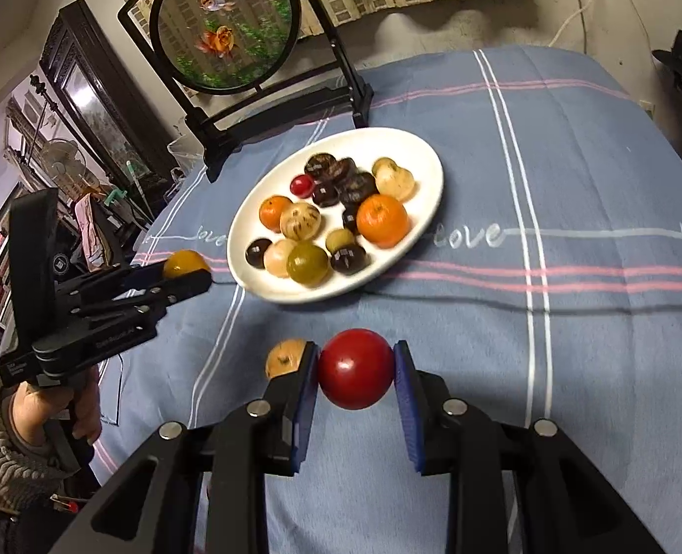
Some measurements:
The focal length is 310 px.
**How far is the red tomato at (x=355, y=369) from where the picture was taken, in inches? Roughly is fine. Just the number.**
4

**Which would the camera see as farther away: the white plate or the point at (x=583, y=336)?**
white plate

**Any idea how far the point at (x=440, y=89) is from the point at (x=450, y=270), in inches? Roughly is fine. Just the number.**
13

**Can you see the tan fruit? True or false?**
true

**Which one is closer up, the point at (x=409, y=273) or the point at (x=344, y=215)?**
point at (x=409, y=273)

